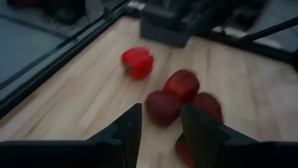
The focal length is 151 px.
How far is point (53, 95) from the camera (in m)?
0.337
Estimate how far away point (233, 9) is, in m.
0.245
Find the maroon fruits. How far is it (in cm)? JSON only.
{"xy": [160, 107], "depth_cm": 29.4}
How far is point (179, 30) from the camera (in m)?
0.506
